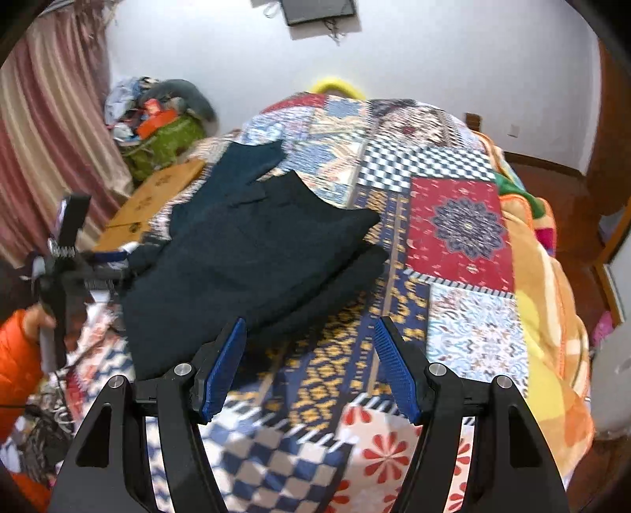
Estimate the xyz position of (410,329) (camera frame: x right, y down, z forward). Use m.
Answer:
(0.097, 0.064, 0.211)

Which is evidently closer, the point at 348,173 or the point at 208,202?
the point at 348,173

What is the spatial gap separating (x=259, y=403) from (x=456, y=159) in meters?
0.482

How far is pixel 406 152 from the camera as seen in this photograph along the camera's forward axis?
40.4 cm

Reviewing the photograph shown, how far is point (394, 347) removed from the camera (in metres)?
0.089

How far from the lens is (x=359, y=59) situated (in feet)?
3.397

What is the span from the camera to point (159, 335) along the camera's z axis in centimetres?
16.0

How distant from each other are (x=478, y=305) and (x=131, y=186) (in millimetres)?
1982

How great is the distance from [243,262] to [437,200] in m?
0.308

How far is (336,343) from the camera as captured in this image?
0.183 metres

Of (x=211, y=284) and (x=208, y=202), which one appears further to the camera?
(x=208, y=202)

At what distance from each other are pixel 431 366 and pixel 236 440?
0.128 m

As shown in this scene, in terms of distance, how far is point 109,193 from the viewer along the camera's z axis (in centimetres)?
123.0

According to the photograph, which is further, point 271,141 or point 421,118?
point 271,141

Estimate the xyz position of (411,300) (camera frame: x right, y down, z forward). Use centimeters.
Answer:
(10.7, 3.9, 23.7)

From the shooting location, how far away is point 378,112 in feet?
1.916

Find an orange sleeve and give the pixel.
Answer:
(16, 355)

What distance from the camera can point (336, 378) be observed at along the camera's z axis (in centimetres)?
16.2
